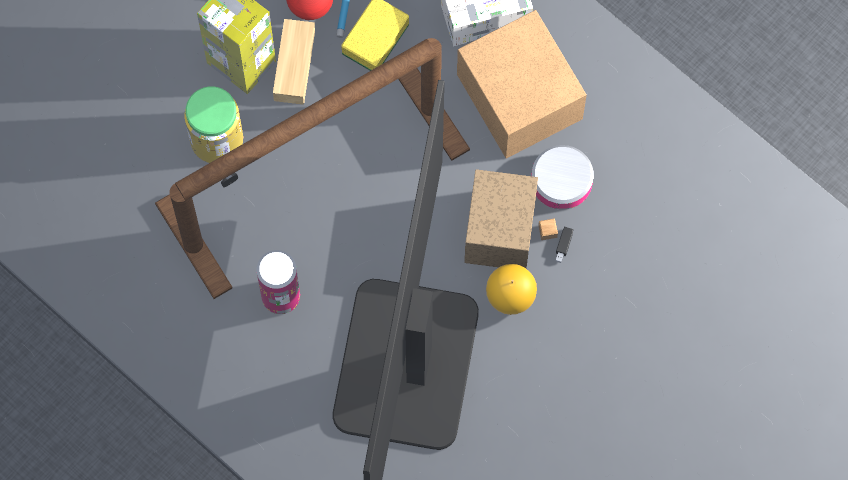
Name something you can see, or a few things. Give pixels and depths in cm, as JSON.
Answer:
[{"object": "jar", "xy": [213, 123], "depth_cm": 382.2}, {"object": "sponge", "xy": [375, 34], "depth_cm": 395.8}]

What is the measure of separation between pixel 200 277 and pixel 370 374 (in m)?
0.271

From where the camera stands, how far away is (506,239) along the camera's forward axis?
380.4 centimetres

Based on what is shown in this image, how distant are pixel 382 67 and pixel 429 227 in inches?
8.80

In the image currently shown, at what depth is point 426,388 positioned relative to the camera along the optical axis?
12.569 ft

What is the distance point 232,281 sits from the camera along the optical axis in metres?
3.886

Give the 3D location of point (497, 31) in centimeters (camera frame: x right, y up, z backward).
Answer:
(10.1, 28.6, -388.8)

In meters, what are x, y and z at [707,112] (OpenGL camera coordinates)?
(0.396, 0.178, -3.960)

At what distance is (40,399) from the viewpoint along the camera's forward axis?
4702mm

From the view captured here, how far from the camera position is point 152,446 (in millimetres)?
4679

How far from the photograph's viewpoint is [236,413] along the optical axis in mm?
3830

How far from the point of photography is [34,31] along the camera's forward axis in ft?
13.103

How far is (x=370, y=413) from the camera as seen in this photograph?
3821mm

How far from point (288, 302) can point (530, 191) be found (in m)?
0.359

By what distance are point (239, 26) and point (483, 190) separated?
15.53 inches
